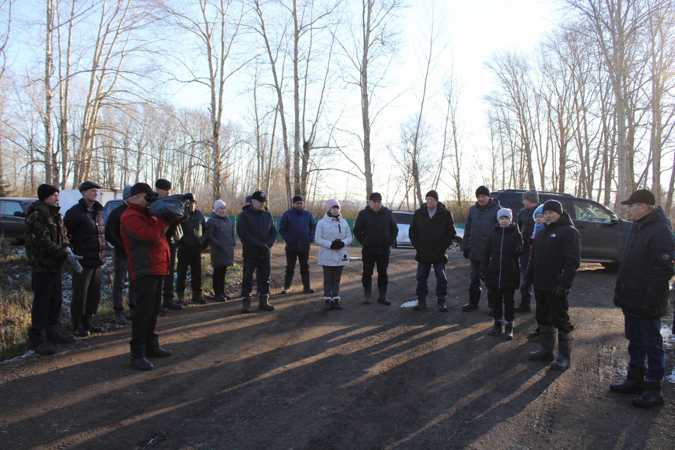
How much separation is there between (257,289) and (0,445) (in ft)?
15.4

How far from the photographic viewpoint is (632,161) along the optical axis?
25438mm

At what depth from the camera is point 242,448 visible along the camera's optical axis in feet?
10.2

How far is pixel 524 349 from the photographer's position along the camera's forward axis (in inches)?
217

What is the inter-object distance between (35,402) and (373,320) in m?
4.45

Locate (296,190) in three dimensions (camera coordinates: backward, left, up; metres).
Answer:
(-19.12, 1.83, 1.55)

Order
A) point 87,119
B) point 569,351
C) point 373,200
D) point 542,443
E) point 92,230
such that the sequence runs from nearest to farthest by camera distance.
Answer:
point 542,443
point 569,351
point 92,230
point 373,200
point 87,119

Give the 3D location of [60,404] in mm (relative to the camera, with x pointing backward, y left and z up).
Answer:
(-3809, 2489, -1613)

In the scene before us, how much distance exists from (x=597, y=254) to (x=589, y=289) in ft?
7.63

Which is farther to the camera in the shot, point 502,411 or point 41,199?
point 41,199

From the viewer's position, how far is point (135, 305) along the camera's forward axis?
478 cm

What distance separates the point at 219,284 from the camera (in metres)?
8.30

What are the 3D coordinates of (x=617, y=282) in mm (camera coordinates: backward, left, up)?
(-4340, -2872, -592)

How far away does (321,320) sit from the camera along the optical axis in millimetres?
6781

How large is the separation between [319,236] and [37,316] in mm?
4303

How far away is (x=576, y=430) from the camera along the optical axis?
3.45 metres

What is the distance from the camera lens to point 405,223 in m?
18.3

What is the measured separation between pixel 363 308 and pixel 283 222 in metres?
2.51

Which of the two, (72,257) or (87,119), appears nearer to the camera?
(72,257)

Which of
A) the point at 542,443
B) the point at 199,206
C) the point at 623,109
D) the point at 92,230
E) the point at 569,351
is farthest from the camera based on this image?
the point at 199,206

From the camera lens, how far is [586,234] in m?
11.4

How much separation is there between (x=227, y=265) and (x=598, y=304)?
286 inches

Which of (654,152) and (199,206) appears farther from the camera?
(199,206)
